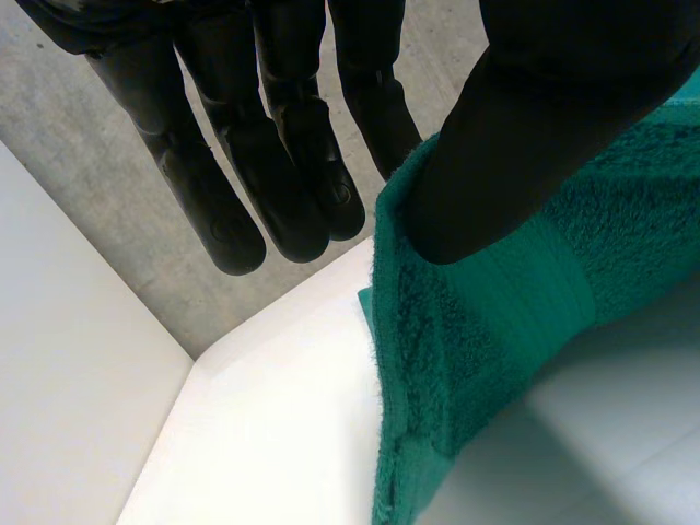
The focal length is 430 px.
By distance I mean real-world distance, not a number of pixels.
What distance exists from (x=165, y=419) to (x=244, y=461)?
23.6 centimetres

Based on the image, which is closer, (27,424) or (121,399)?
(27,424)

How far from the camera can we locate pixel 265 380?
45.5 cm

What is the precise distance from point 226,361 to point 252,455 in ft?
0.794

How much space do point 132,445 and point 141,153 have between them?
0.393 metres

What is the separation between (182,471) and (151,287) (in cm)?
34.3

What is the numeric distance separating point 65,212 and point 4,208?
0.332 ft

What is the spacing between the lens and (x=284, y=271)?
68.3cm

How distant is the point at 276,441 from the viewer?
349mm

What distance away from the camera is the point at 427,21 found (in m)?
0.616

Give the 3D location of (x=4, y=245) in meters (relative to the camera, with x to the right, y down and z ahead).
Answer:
(-0.393, -0.023, 0.483)

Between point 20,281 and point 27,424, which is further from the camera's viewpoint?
point 20,281

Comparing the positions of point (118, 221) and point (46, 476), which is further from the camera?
point (118, 221)

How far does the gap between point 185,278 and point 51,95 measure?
306 mm

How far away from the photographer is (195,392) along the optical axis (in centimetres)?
55.2

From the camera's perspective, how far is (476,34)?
2.067 feet

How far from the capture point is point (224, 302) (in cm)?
68.3

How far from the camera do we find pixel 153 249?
25.57 inches

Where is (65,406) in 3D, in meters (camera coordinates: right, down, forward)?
(-0.287, 0.141, 0.427)

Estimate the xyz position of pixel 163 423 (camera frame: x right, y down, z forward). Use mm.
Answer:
(-233, 196, 529)

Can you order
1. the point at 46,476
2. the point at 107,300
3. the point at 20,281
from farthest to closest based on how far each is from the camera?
the point at 107,300 → the point at 20,281 → the point at 46,476

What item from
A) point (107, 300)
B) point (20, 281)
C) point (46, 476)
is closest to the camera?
point (46, 476)

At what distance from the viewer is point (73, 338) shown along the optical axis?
1.608 ft
